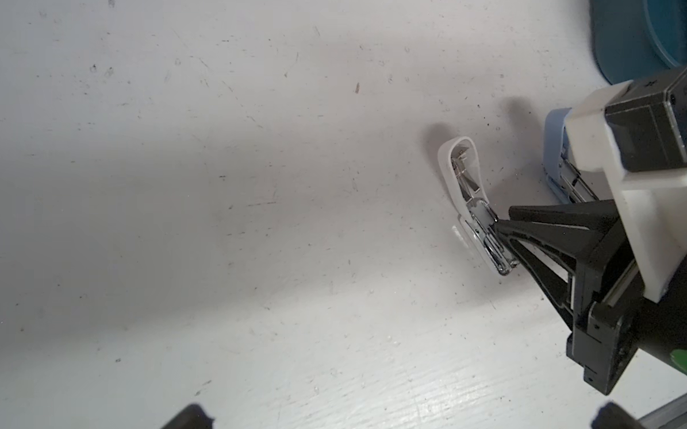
(1) I need to know which is nearer the camera, point column 359, row 415 or point column 598, row 228.
Solution: Point column 598, row 228.
(2) distance point column 598, row 228 and point column 594, row 5
Measure in cm. Round it.
Solution: Around 29 cm.
(3) How much distance separates the camera from point column 102, row 260? Measure in cm. Round it.
Solution: Around 23 cm.
